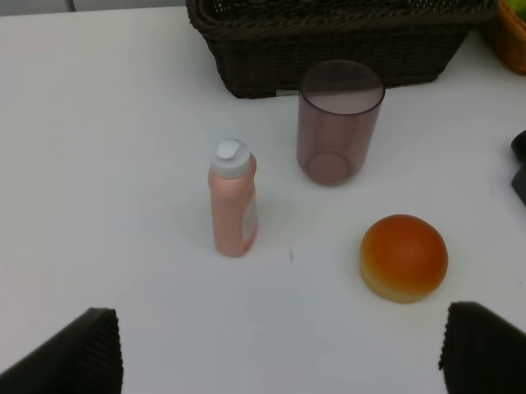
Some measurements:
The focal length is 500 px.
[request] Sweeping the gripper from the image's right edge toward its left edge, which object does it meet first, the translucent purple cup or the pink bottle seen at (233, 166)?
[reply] The translucent purple cup.
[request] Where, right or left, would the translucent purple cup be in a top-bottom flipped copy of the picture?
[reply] Right.
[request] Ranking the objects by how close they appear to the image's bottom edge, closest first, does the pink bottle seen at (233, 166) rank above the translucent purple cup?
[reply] Yes.
